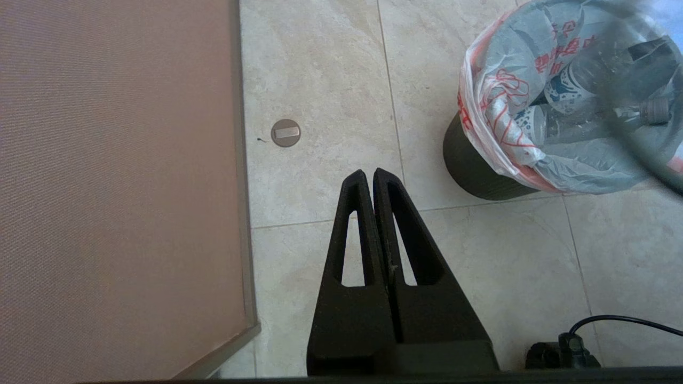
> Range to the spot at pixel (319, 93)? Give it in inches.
28.5
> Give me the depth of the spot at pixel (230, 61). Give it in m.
0.649
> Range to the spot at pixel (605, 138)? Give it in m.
0.434
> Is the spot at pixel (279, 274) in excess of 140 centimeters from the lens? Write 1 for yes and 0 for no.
0
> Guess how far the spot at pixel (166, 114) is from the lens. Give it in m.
0.415
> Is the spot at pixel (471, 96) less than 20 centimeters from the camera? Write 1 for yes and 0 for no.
0
